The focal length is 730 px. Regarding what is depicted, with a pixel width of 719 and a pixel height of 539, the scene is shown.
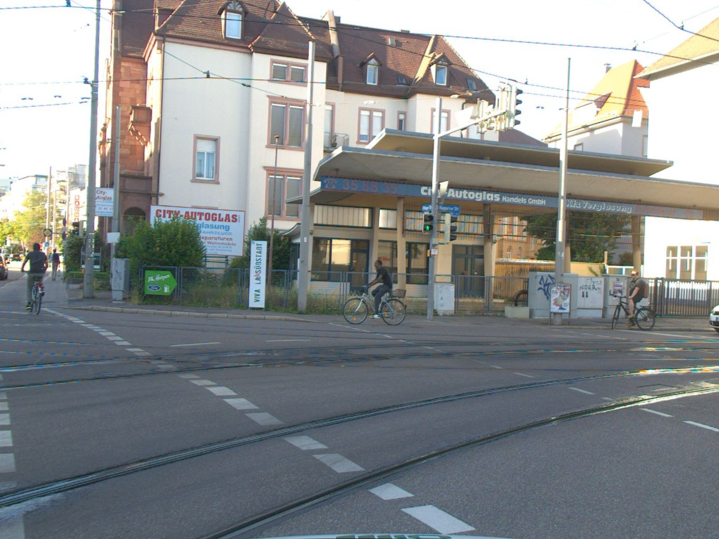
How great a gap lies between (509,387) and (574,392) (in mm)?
818

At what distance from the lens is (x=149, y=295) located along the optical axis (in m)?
24.3

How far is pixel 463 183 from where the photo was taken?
83.0ft

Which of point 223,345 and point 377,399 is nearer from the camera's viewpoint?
point 377,399

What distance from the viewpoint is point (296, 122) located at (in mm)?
42497

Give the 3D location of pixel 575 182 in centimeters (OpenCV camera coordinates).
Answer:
(774, -297, 2607)

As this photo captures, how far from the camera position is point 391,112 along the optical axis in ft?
167

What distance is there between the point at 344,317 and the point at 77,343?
10.6 m

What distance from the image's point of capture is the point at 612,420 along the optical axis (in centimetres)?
774

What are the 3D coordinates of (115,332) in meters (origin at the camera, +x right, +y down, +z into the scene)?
(-4.84, 1.19, 14.40)

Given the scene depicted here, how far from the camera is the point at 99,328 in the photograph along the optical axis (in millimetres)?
15248

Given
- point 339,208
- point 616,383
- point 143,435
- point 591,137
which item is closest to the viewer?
point 143,435

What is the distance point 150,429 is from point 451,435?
2.72m

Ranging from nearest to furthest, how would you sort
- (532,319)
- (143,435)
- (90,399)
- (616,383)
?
(143,435), (90,399), (616,383), (532,319)

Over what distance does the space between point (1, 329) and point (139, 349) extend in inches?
160

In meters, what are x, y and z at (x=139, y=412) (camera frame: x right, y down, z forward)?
(-2.13, 1.32, 7.01)

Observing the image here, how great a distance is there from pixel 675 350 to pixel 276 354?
338 inches

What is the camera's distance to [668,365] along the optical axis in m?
12.7

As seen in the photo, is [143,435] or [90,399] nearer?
[143,435]

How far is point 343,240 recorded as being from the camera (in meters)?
38.5

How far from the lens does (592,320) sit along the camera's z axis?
24.0 metres

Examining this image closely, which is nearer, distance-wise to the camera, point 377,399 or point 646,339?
point 377,399

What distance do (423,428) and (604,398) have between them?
3253 millimetres
